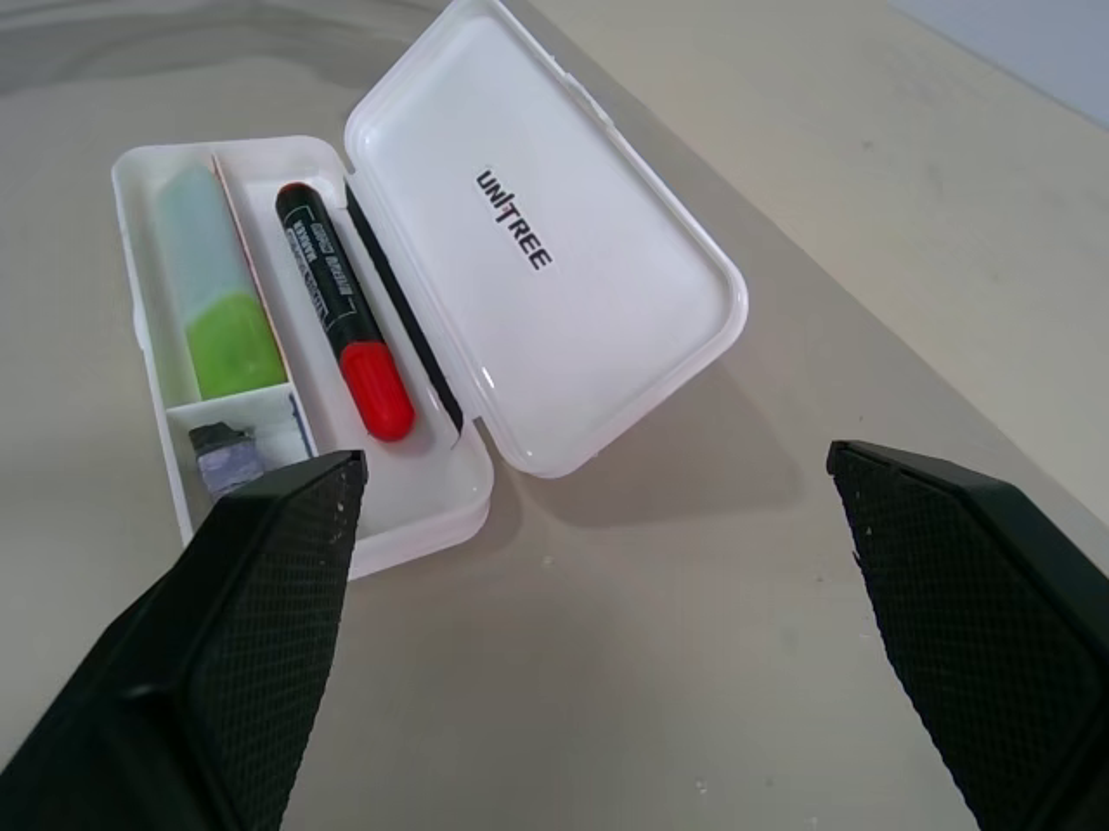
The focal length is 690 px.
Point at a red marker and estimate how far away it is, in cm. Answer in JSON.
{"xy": [340, 310], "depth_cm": 23.5}
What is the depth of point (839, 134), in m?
0.462
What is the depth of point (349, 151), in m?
0.296
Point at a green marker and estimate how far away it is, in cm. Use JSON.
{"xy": [212, 300], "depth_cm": 22.3}
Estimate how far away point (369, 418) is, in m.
0.217
